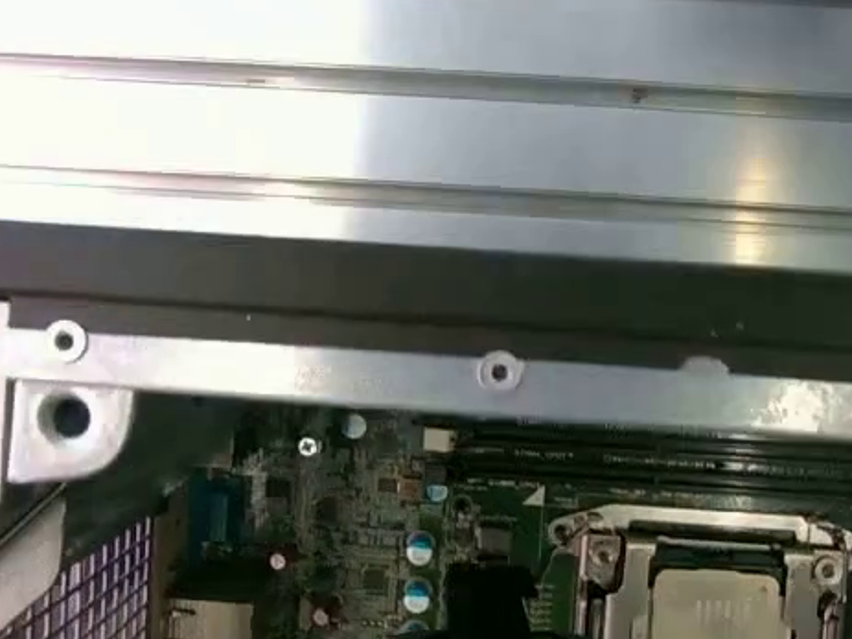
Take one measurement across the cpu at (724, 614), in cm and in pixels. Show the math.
Real size ≈ 4.5 cm
Edge pixels: (652, 595), (789, 631)
Size in pixels = sqrt((789 - 652)^2 + (631 - 595)^2) = 142 px
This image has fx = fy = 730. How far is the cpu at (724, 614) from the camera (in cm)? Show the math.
Distance from the camera = focal length * real size / size in pixels = 730 * 4.5 / 142 = 23.1 cm
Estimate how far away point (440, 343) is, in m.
0.08
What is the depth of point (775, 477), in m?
0.23
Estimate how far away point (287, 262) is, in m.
0.08
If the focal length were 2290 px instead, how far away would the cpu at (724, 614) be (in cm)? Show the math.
Distance from the camera = focal length * real size / size in pixels = 2290 * 4.5 / 142 = 72.6 cm
